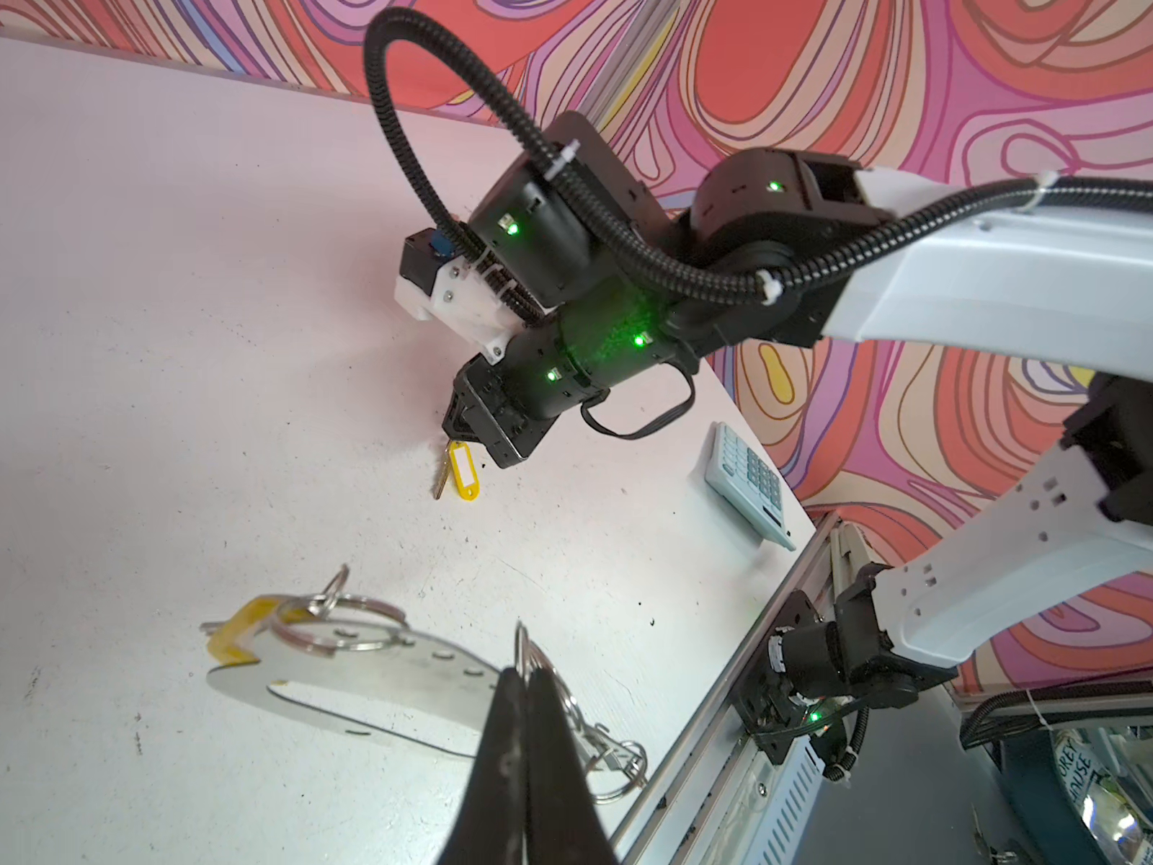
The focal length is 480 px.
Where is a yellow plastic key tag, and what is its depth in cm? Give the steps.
Pixel: (463, 466)
Edges: (454, 441), (472, 499)
Apparent size = sqrt((472 - 454)^2 + (499 - 441)^2) = 61 px
Actual size ≈ 4.8 cm
Distance from the camera = focal length * actual size / apparent size = 480 * 4.8 / 61 = 37.8 cm
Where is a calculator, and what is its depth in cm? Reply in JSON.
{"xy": [742, 476], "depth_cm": 60.8}
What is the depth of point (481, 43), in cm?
64.7
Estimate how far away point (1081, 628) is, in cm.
58.8
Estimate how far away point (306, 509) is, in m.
0.33
